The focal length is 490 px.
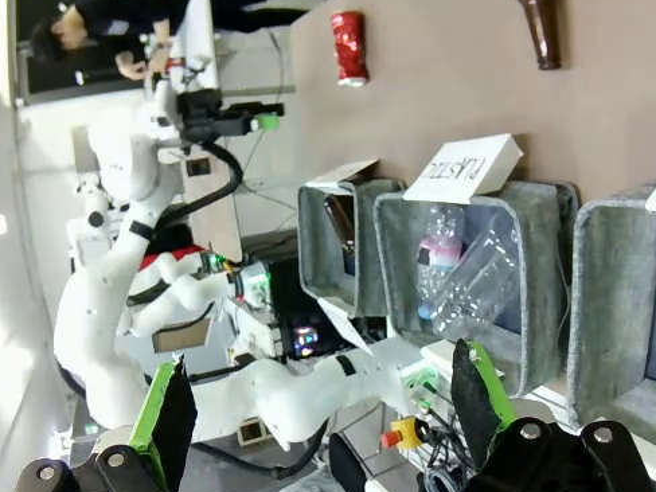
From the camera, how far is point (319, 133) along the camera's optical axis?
1047 millimetres

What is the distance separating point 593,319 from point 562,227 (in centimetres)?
11.5

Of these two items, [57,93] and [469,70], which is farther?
[57,93]

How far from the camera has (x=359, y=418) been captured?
2.655 metres

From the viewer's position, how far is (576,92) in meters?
0.448

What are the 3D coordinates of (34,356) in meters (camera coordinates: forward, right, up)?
(3.929, -2.755, -1.048)

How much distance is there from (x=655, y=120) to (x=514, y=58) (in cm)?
19.6

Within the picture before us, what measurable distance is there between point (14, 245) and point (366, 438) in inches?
151.87

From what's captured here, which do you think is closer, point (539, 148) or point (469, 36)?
point (539, 148)

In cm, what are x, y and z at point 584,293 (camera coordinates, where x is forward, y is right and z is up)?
(38.5, 22.4, -4.1)

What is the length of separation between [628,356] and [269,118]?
0.626 metres

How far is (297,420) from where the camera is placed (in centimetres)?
88.6

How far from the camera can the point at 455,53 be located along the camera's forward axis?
0.603 meters

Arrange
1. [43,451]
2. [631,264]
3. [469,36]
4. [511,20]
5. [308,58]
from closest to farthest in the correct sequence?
1. [631,264]
2. [511,20]
3. [469,36]
4. [308,58]
5. [43,451]

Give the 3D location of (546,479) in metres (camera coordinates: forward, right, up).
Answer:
(0.093, 0.049, -0.052)

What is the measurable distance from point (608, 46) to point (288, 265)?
1799mm

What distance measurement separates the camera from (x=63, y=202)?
16.699 feet

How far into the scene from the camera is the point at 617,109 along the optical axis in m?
0.406

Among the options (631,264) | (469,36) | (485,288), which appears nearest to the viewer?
(631,264)

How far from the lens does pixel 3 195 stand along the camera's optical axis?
13.448ft

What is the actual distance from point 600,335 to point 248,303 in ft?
5.961

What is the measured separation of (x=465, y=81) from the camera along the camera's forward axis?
601mm

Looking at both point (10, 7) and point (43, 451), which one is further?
point (10, 7)
